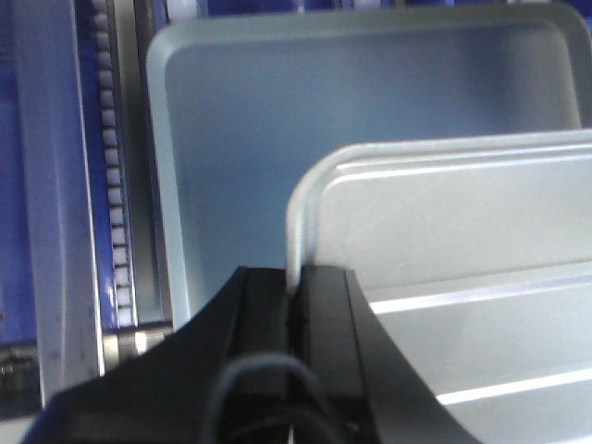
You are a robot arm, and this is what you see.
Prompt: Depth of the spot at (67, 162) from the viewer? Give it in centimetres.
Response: about 28.8 cm

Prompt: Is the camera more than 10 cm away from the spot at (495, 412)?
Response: yes

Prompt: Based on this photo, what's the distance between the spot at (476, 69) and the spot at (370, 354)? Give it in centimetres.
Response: about 33.6 cm

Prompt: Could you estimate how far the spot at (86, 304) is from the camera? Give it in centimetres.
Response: about 28.0 cm

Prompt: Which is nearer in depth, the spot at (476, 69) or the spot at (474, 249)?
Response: the spot at (474, 249)

